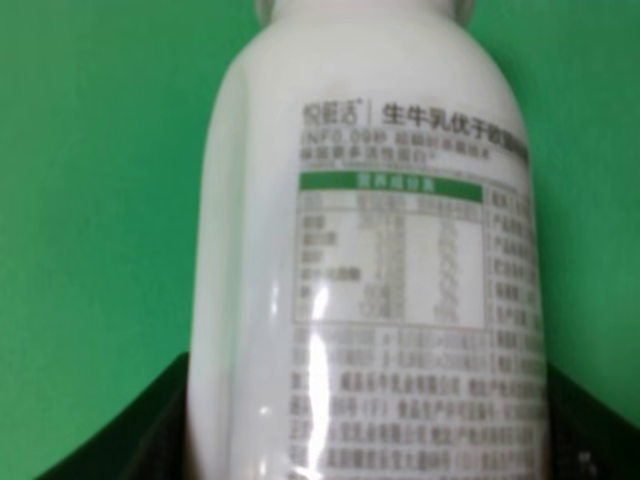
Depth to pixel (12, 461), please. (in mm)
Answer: 124 millimetres
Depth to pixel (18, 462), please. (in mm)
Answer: 124 millimetres
